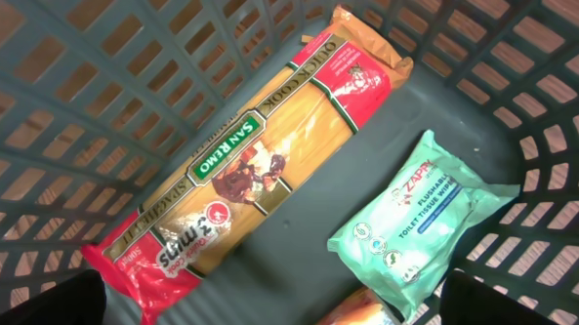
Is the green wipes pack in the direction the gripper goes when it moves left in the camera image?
No.
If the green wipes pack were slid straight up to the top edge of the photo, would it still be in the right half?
Yes.
